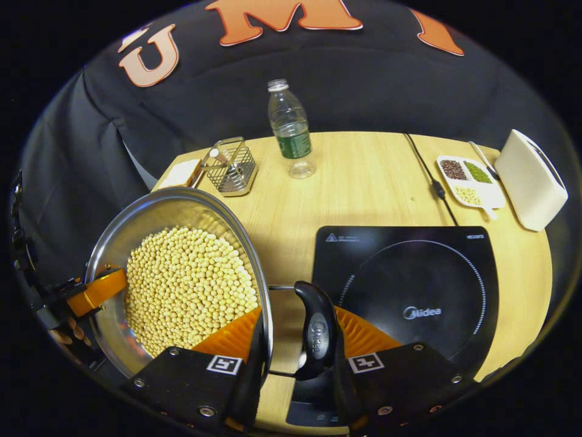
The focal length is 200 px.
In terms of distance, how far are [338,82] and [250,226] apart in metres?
0.489

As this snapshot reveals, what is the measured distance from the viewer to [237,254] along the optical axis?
183 millimetres

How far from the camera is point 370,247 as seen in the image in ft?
0.781

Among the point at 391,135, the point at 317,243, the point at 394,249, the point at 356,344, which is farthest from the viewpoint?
the point at 391,135

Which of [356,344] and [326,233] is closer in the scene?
[356,344]

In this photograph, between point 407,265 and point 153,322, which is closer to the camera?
point 153,322

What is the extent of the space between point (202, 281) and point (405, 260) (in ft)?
0.787

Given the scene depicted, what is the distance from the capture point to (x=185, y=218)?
0.657 ft

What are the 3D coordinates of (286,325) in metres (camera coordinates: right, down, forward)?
(-0.007, 0.170, 0.235)

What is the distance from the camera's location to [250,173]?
43.6 centimetres

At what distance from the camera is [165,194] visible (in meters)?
0.182

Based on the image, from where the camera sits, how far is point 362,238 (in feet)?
0.815

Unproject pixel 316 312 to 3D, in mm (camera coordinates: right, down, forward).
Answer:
(16, 66, 107)

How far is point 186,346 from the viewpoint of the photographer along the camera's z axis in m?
0.136

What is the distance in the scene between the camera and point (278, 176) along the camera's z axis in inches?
17.36

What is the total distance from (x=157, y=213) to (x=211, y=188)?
0.931 feet

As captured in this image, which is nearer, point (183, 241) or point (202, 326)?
point (202, 326)

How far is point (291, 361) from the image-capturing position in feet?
0.651

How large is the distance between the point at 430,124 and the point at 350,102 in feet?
0.905

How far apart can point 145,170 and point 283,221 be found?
0.883 m

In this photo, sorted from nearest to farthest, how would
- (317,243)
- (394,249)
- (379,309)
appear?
(379,309) → (394,249) → (317,243)

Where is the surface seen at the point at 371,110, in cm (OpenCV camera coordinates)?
(23.8, -36.6, 46.3)

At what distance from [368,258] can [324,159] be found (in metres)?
0.307
